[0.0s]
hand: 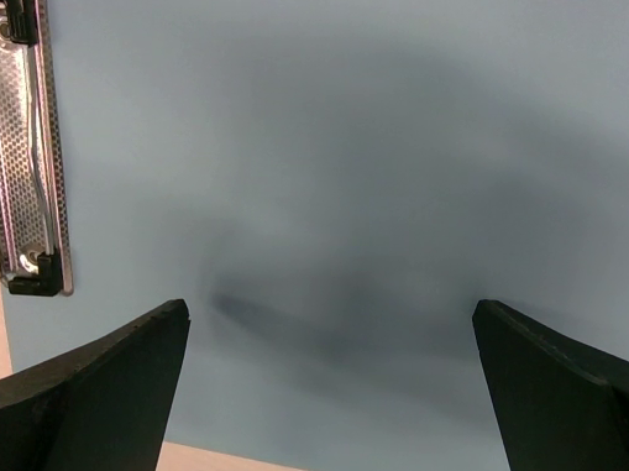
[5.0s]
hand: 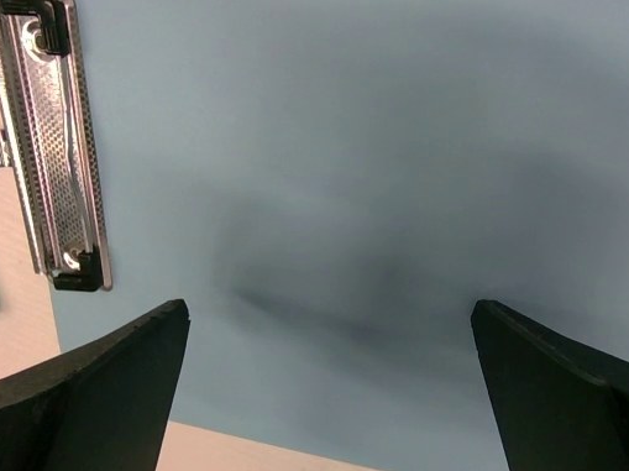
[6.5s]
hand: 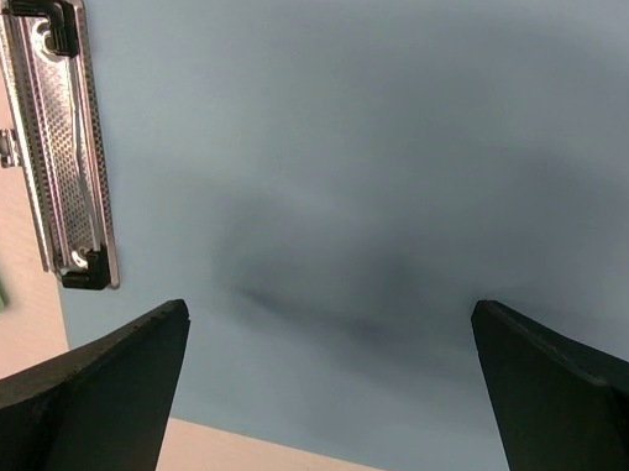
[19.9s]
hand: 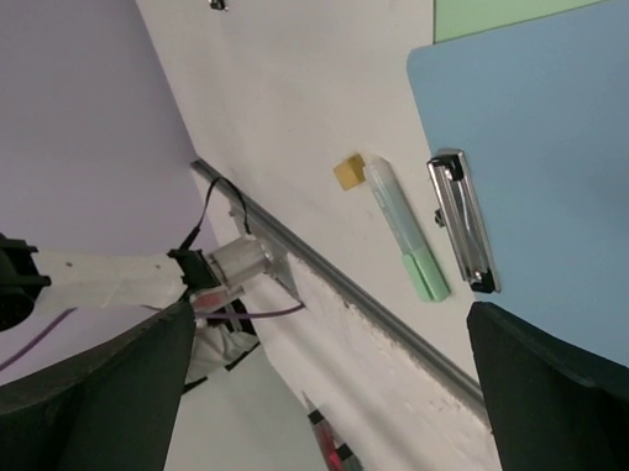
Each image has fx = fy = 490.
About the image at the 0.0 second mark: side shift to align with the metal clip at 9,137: left 9.9 cm
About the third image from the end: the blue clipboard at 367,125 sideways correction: right 1.1 cm
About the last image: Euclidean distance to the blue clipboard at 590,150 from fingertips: 14.3 cm
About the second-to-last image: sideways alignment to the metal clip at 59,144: left 8.9 cm
